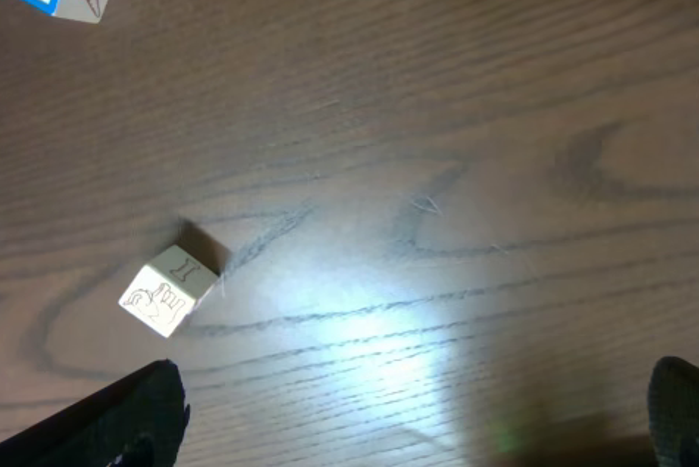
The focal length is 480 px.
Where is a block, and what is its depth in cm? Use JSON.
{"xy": [172, 282], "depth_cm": 23.7}
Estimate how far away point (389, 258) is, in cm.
25.7
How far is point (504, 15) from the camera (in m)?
0.221
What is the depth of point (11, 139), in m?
0.248
